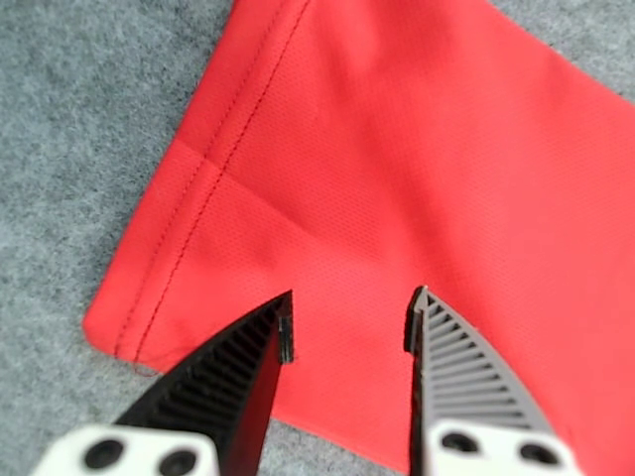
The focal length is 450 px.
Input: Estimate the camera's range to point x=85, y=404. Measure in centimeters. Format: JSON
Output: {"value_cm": 15.0}
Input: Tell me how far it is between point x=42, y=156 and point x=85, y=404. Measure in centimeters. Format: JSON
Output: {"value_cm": 8.2}
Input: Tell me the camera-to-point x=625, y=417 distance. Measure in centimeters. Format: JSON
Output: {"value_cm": 18.2}
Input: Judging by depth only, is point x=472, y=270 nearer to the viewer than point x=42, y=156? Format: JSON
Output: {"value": false}
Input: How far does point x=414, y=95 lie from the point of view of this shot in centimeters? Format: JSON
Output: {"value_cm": 15.4}
